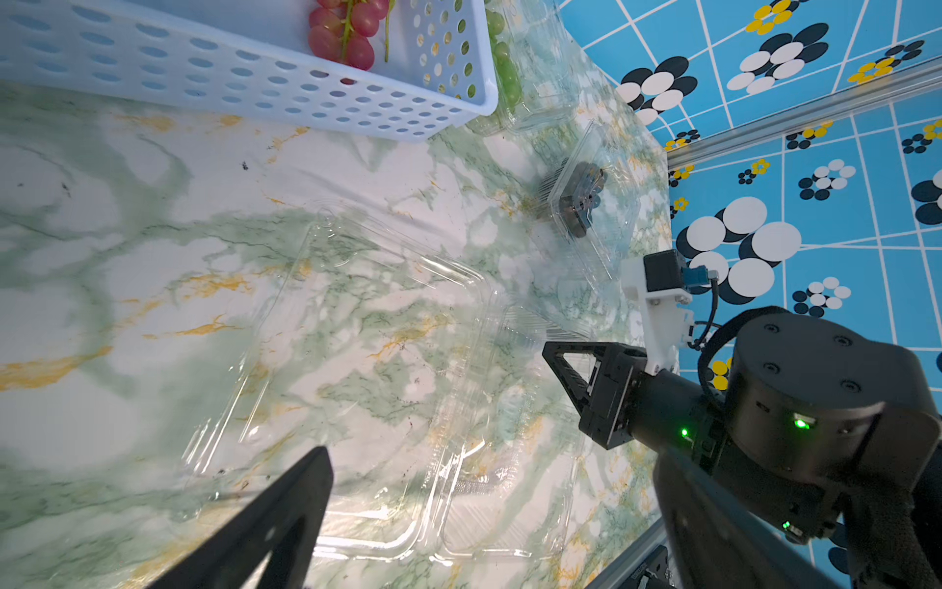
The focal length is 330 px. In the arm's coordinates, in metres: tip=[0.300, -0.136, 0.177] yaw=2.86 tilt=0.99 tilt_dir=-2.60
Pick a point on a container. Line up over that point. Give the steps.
Container: at (217, 56)
Going straight down, the gripper lands at: (299, 400)
Error right in the image ≈ -0.066 m
Error up in the image ≈ 0.143 m
Image right, in the arm's axes = (cos(yaw), sin(yaw)) = (cos(2.86), sin(2.86)) = (-0.961, 0.278)
Image up, in the arm's axes = (-sin(yaw), cos(yaw)) = (-0.278, -0.961)
Move = error right × image right + error up × image up = -0.066 × (-0.961, 0.278) + 0.143 × (-0.278, -0.961) = (0.024, -0.156) m
Goal = tip + move = (0.300, -0.136) + (0.024, -0.156) = (0.324, -0.292) m
Length of the move = √(0.024² + (-0.156)²) = 0.158 m
Lined up already (within 0.02 m)? 0.158 ≥ 0.02, so no
